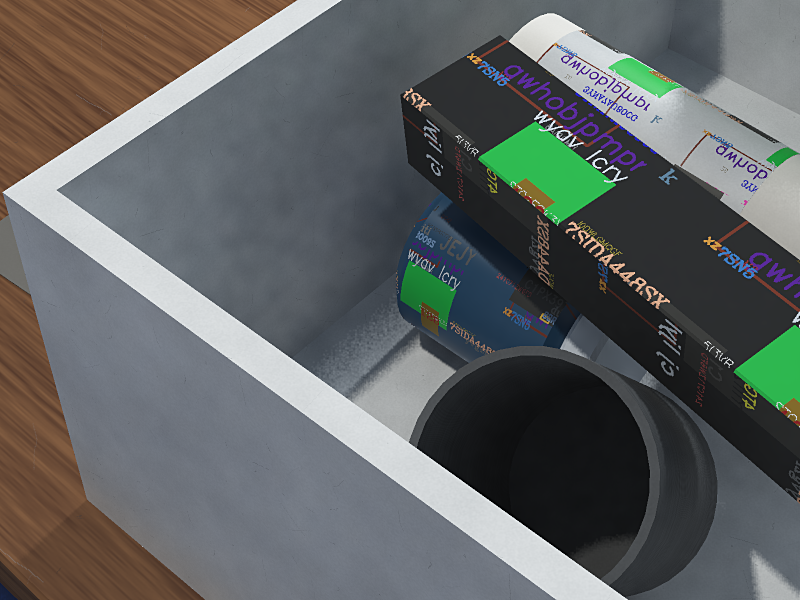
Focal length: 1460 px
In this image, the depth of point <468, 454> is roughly 51.0 cm.
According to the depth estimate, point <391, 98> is 58.4 cm from the camera.
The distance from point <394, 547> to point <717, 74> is 42.7 cm.
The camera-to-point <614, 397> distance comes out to 54.9 cm.
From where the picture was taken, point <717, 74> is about 75.7 cm away.
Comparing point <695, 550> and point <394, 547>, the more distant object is point <695, 550>.
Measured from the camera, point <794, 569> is 56.1 cm away.
